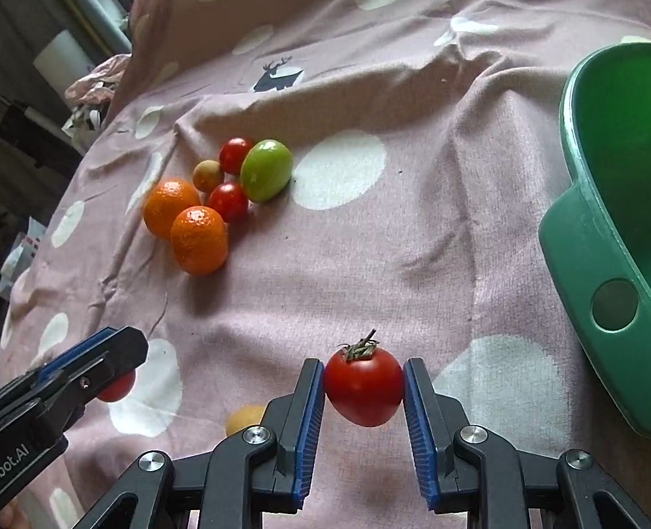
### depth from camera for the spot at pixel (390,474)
about 0.13 meters

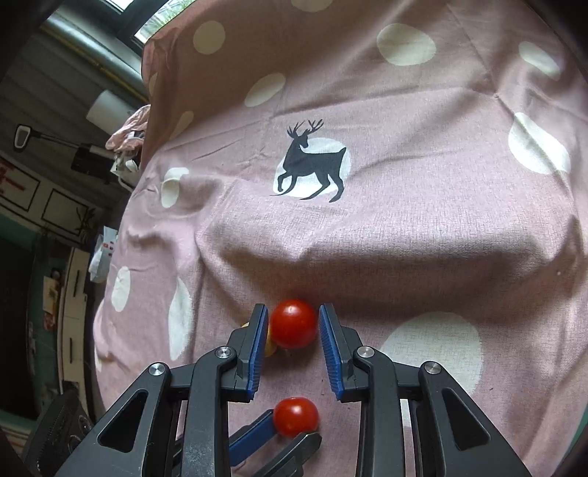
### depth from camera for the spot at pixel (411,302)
about 0.11 meters

